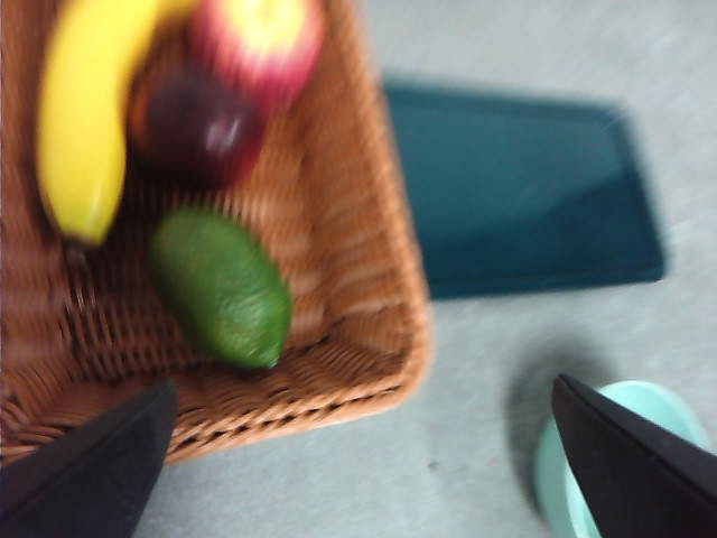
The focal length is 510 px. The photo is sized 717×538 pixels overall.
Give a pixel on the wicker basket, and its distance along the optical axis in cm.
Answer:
[387,240], 26.7 cm

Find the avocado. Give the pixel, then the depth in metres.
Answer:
(221, 287), 0.231 metres

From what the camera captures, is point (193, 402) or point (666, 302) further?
point (666, 302)

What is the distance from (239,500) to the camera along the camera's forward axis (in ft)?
0.87

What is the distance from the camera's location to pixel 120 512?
0.10 m

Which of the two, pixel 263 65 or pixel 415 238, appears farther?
pixel 415 238

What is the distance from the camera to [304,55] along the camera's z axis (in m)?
0.27

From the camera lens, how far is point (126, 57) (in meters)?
0.25

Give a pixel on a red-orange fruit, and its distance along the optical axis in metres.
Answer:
(263, 38), 0.257 metres

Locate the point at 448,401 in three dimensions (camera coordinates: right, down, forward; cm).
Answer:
(5.3, 8.5, 32.7)

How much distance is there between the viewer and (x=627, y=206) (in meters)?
0.44

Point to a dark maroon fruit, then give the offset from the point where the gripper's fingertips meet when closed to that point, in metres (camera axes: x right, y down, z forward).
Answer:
(196, 124), offset (-0.080, -0.097, 0.114)

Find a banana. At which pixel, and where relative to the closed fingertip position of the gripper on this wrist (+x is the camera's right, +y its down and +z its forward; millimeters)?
[84, 112], offset (-131, -102, 112)

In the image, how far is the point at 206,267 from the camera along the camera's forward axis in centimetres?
23.3

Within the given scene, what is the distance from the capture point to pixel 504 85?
426mm

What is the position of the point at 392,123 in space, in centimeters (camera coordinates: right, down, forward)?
(1.9, -10.4, 36.5)

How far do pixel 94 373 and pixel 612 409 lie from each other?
23.0 cm

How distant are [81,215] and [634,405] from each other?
33.9 cm

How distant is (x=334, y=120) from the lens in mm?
294

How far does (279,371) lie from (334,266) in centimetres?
6.7

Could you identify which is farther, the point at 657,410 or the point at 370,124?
the point at 657,410

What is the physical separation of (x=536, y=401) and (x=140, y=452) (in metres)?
0.30
